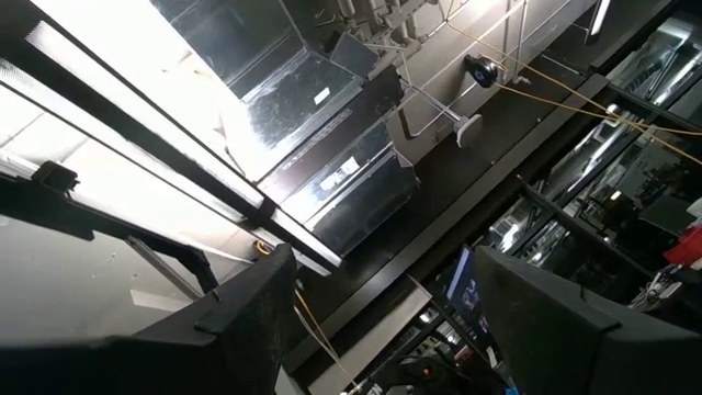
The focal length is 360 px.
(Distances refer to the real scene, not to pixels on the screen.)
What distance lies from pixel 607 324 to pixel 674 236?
4.02 m

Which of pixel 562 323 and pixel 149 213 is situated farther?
pixel 149 213

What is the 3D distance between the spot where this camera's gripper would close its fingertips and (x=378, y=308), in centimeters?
360.2

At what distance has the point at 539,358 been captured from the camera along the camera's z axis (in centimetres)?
7.5

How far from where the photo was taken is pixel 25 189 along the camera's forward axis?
0.58 m

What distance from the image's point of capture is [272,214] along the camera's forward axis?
196.1 centimetres

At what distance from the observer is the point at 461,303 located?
161.3 centimetres

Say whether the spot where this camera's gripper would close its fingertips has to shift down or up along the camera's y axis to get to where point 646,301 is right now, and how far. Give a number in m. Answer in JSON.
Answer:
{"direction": "down", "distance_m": 0.619}

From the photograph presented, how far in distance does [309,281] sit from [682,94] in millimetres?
4043

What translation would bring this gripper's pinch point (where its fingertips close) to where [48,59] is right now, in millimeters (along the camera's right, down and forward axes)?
(-810, -376, 801)

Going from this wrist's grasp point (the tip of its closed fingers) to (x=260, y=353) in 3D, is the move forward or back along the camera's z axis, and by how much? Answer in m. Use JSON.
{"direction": "back", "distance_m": 0.034}

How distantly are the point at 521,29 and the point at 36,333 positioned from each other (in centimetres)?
441.4

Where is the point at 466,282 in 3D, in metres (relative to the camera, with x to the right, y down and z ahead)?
(0.460, 0.357, 1.503)

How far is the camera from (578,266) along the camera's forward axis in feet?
11.61

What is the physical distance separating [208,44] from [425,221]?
261.3 cm

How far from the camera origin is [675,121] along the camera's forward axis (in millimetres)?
3310

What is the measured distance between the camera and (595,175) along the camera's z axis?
11.308 feet

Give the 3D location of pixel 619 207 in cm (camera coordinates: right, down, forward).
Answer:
(257.3, 9.8, 347.1)

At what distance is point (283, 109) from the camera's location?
6.077ft

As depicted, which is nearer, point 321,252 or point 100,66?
point 100,66

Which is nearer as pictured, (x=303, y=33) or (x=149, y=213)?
(x=303, y=33)

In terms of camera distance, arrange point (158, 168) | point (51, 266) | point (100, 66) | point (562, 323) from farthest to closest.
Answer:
point (51, 266) > point (158, 168) > point (100, 66) > point (562, 323)

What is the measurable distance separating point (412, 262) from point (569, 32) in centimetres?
283.2

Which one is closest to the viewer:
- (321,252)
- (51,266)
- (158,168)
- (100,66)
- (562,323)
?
(562,323)

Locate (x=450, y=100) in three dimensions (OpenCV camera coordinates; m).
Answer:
(0.897, -0.947, 3.449)

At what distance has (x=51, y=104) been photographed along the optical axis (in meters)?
0.98

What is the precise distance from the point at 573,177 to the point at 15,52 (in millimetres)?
4003
